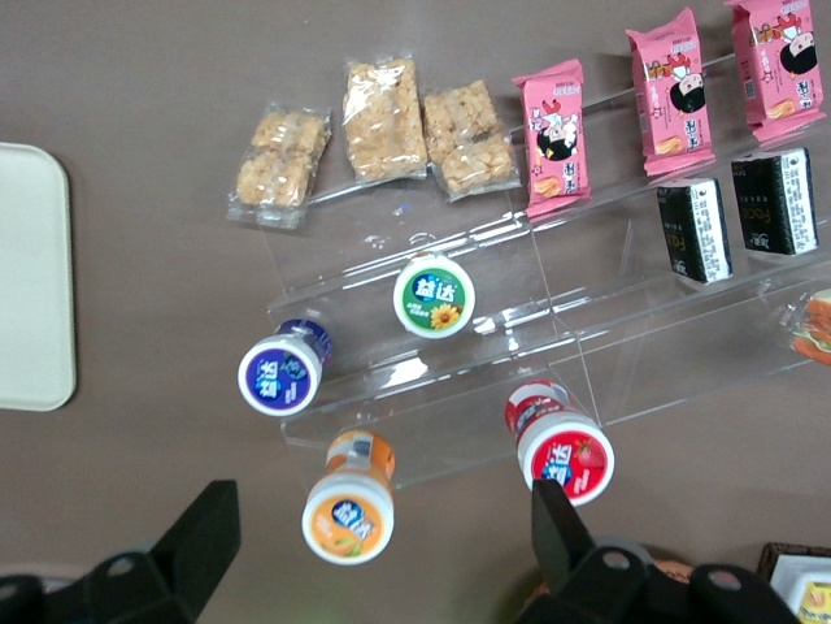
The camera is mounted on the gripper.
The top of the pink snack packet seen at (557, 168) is 68 millimeters above the tabletop.
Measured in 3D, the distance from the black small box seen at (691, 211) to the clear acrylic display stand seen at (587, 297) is 167 millimeters.
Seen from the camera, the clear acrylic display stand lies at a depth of 510 millimeters.
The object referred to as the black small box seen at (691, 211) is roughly 76 millimeters long.
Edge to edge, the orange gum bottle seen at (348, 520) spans 49 millimeters.
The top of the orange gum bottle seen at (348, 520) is 234 millimeters above the tabletop.
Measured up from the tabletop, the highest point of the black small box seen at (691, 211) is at 145 millimeters.
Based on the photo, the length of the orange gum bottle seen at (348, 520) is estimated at 92 millimeters.
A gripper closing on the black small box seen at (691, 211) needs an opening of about 44 millimeters.
